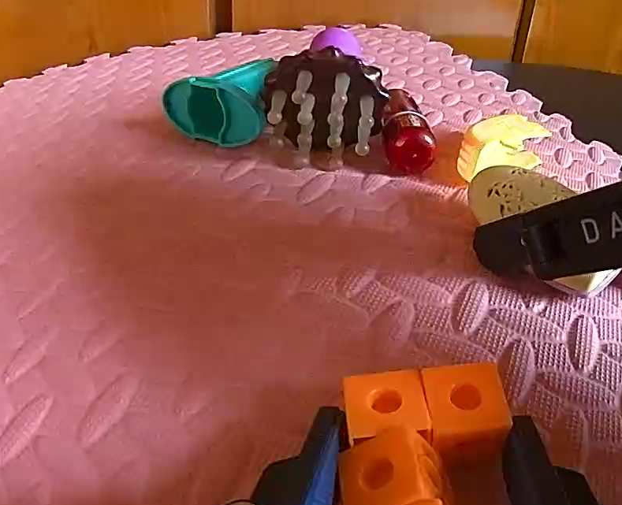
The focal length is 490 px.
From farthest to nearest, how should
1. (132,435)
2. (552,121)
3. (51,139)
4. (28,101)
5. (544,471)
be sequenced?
(28,101) → (552,121) → (51,139) → (132,435) → (544,471)

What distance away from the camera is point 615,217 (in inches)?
3.47

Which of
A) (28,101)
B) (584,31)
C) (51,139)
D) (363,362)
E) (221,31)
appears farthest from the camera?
(584,31)

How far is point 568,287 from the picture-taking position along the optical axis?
0.167 meters

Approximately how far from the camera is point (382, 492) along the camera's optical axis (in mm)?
88

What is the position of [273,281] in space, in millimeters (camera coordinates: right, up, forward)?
(-14, -11, 180)

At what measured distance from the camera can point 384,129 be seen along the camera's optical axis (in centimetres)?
24.0

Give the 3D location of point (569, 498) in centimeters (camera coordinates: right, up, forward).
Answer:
(4.4, -4.4, 6.9)

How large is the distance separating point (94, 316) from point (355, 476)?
11.7cm

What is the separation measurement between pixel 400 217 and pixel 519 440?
0.435 ft

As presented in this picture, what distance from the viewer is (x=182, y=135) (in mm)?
277

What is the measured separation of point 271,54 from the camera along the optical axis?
406 mm

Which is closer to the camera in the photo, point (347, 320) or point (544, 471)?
point (544, 471)

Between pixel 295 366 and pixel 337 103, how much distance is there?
0.125 metres

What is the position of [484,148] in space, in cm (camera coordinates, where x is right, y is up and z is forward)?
(8.0, 5.0, 21.5)

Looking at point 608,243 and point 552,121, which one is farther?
point 552,121

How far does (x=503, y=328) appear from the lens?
0.519ft

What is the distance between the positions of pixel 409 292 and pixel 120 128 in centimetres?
22.3

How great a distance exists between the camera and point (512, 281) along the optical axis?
17.7 cm

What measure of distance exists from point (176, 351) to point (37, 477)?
62mm

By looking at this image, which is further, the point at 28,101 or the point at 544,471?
the point at 28,101

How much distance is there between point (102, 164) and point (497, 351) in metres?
0.226

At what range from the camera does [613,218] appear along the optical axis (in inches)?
3.49
